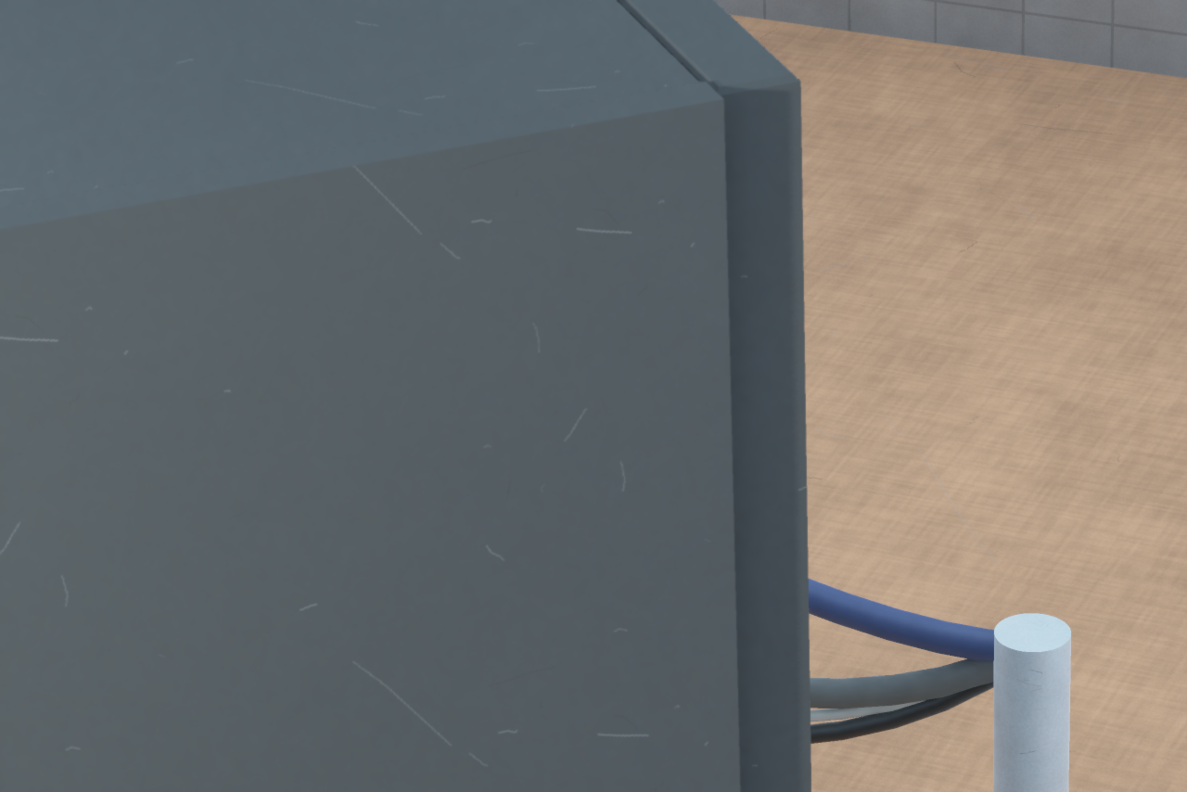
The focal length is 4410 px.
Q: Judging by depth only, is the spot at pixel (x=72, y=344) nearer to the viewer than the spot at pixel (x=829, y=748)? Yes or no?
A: yes
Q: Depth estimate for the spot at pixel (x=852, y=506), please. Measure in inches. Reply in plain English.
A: From where the picture was taken, the spot at pixel (x=852, y=506) is about 61.8 inches away.
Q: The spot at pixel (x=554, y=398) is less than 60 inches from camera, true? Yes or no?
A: yes
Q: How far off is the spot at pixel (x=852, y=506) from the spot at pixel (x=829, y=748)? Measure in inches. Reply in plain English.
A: The segment joining the spot at pixel (x=829, y=748) and the spot at pixel (x=852, y=506) has a length of 6.4 inches.
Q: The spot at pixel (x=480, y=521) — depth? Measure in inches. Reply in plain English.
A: From where the picture was taken, the spot at pixel (x=480, y=521) is about 26.8 inches away.
